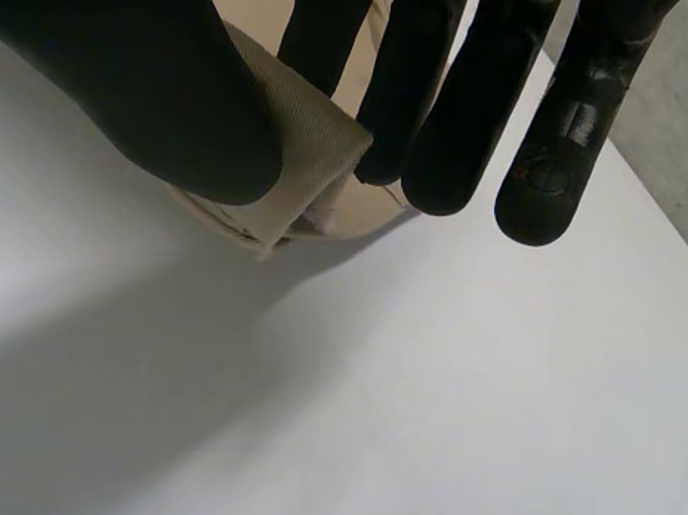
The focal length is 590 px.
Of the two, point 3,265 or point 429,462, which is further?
point 429,462

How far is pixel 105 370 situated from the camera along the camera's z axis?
0.217m

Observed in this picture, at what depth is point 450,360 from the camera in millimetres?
329

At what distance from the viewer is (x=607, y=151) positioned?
0.661 m

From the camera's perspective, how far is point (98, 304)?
0.745 ft

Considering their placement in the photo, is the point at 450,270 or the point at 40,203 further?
the point at 450,270

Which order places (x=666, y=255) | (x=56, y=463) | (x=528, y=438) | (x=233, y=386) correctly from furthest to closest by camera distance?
(x=666, y=255)
(x=528, y=438)
(x=233, y=386)
(x=56, y=463)

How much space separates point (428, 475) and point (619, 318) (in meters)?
0.274

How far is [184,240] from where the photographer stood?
0.262 metres

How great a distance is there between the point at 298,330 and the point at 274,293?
0.068ft

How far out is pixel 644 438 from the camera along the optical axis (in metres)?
0.416

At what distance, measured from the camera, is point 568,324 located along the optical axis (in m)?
0.422

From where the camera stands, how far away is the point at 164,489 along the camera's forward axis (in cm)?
21.0

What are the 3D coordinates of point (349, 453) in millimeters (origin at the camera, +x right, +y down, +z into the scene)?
(3, 86, 262)

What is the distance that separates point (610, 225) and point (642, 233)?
0.074 meters

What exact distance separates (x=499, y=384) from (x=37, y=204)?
259mm

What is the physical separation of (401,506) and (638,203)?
0.514m

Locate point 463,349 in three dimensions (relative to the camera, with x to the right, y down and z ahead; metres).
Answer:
(0.070, 0.053, 0.340)

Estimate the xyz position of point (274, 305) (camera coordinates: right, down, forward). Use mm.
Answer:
(-32, 22, 275)

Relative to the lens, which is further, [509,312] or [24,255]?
[509,312]

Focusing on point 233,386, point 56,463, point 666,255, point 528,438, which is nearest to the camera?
point 56,463

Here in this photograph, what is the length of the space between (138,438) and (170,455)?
0.013 m

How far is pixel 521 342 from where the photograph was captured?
1.236ft
